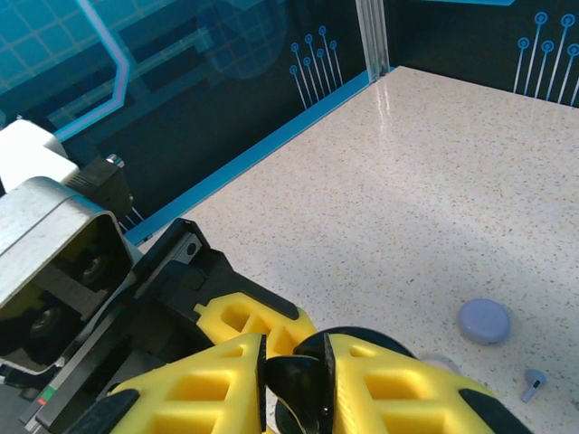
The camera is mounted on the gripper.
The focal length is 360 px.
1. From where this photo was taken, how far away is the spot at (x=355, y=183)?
The camera is 0.589 metres from the spot at (x=355, y=183).
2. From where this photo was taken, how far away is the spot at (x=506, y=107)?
The camera is 0.603 metres from the spot at (x=506, y=107).
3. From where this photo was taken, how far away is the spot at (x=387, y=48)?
The camera is 0.807 metres from the spot at (x=387, y=48).
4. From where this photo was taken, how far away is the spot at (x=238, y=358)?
The camera is 0.075 metres from the spot at (x=238, y=358).
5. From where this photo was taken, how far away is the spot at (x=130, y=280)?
The camera is 0.150 metres from the spot at (x=130, y=280).
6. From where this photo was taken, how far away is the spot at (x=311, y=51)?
The camera is 0.747 metres from the spot at (x=311, y=51).
